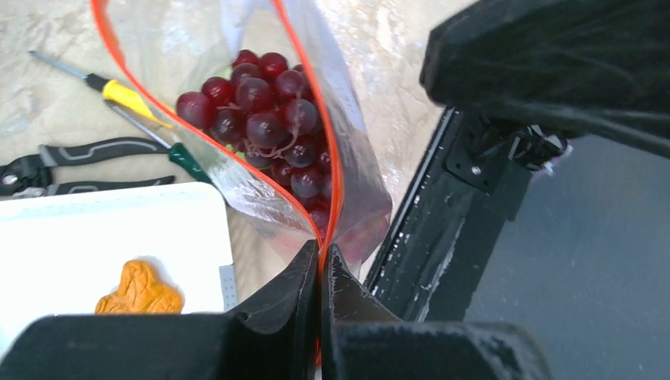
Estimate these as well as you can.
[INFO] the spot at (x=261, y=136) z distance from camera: 7.7 inches.
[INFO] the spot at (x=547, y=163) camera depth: 16.6 inches.
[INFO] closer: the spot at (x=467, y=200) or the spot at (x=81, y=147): The spot at (x=81, y=147).
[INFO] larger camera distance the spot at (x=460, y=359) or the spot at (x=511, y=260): The spot at (x=511, y=260).
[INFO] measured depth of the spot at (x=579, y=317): 16.6 inches.
